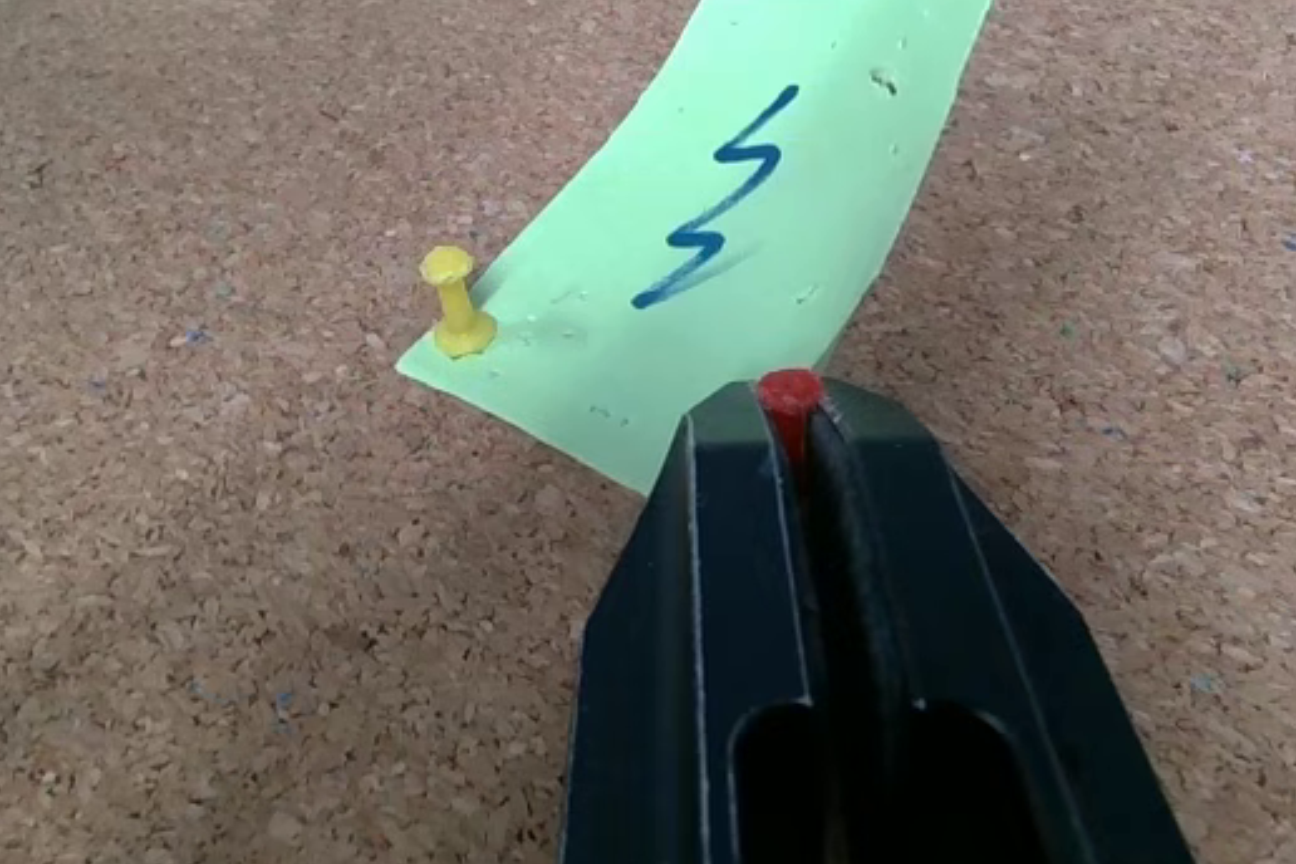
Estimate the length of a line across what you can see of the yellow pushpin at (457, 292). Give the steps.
Actual span ~ 1.5 cm
Edges: (449, 244), (469, 355)
Span in the image = sqrt((469 - 449)**2 + (355 - 244)**2) = 113 px
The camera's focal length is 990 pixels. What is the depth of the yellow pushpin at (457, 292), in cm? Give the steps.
Depth = focal length * actual span / span in the image = 990 * 1.5 / 113 = 13.1 cm
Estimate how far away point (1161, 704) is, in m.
0.096
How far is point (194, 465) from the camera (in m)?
0.116
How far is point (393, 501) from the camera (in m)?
0.113
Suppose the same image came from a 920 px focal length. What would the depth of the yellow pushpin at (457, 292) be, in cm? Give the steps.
Depth = focal length * actual span / span in the image = 920 * 1.5 / 113 = 12.2 cm
